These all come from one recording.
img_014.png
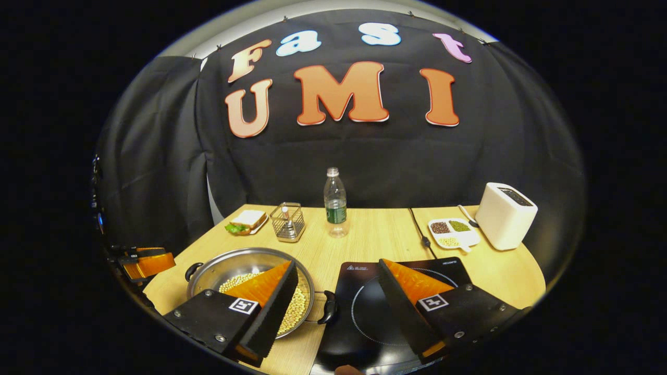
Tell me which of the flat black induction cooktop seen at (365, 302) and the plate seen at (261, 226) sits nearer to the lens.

The flat black induction cooktop

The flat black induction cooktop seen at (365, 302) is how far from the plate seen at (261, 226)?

Around 46.5 centimeters

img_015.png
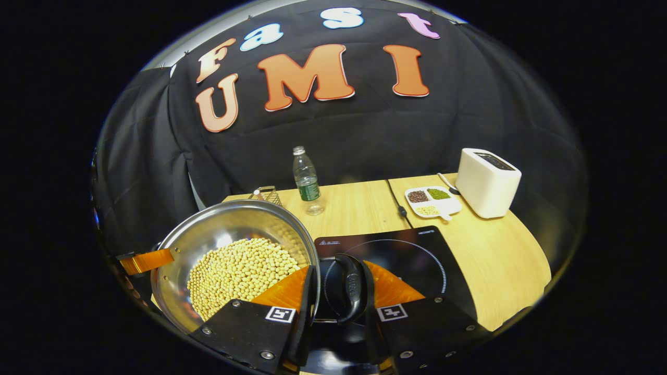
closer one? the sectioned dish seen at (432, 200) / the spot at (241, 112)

The sectioned dish seen at (432, 200)

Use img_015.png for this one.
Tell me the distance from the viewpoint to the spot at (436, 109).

Around 50.3 centimeters

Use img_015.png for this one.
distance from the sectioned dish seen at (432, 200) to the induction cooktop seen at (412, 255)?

Around 25.2 centimeters

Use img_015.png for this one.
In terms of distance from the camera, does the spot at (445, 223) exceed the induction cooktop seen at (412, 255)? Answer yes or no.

Yes

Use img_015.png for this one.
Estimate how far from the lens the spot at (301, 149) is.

Around 42.1 centimeters

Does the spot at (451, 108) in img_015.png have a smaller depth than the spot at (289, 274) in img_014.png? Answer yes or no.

No

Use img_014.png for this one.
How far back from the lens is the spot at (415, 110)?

Around 51.3 centimeters

